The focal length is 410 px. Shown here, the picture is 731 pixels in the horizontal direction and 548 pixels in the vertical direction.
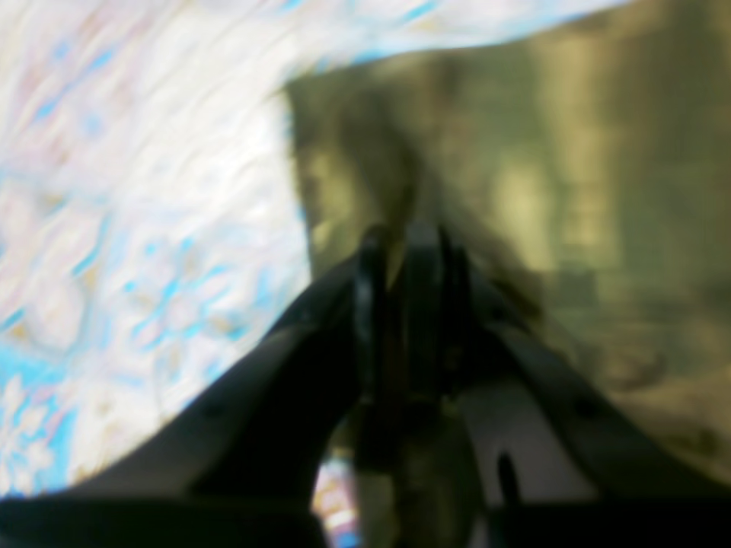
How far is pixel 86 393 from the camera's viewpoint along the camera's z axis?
22.4cm

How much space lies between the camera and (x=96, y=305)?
8.85 inches

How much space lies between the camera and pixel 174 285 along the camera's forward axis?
8.24 inches

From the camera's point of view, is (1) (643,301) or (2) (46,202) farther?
(2) (46,202)

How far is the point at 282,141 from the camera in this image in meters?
0.192

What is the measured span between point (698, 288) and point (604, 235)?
0.035m

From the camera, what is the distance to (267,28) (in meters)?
0.196

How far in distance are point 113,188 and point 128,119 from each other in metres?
0.035

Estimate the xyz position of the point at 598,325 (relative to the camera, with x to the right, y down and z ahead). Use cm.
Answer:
(8.1, 1.8, 13.5)

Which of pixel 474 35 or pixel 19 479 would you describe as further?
pixel 19 479

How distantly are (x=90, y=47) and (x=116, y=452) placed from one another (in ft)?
0.675

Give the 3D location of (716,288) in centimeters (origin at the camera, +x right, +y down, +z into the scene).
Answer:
(11.8, 0.5, 12.5)

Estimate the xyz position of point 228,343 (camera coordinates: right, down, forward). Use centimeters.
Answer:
(-6.2, 3.2, 19.8)

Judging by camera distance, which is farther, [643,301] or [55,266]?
[55,266]

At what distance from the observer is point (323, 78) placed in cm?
18.5

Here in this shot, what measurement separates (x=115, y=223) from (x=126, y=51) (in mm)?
86

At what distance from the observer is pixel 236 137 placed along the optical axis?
20.0 cm

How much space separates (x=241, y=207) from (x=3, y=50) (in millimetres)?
178

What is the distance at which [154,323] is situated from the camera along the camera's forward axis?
8.39 inches

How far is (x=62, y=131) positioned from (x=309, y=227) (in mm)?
155

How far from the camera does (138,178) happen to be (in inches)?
8.56
